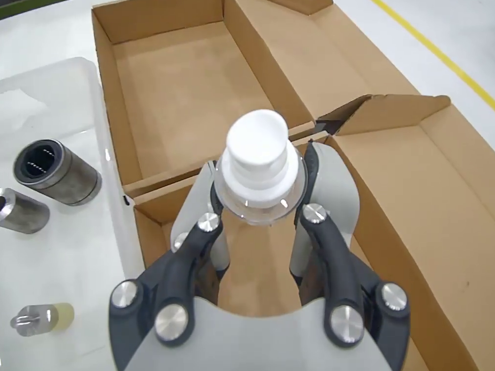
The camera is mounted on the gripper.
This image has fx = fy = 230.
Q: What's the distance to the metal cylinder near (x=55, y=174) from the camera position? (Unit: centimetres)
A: ~22 cm
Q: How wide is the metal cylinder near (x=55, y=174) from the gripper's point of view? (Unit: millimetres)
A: ~53 mm
